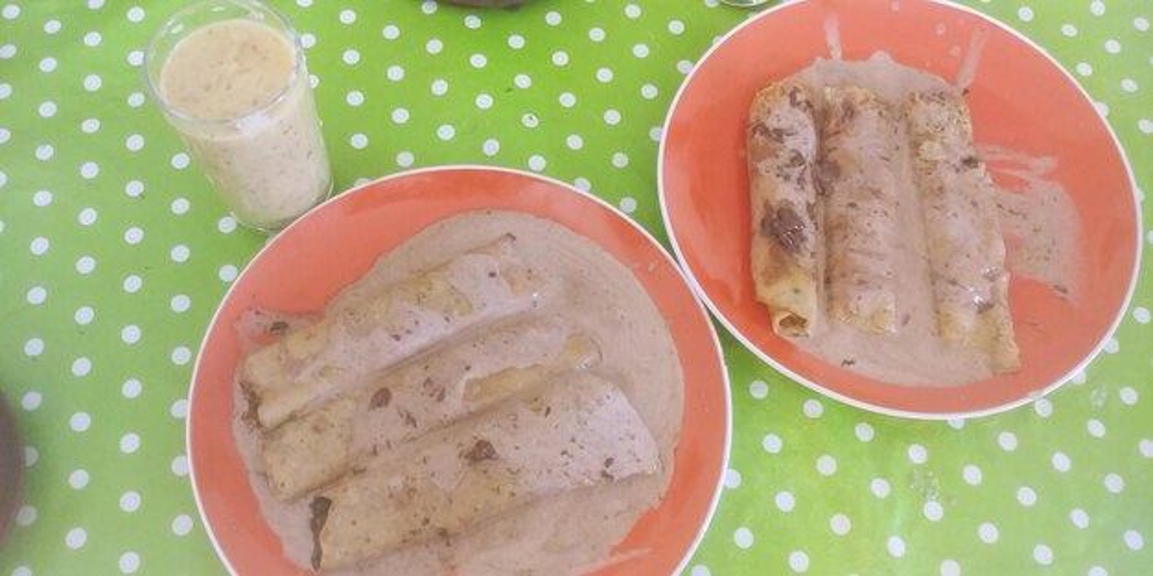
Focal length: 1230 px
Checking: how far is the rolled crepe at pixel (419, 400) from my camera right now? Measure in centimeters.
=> I'd say 55.1 cm.
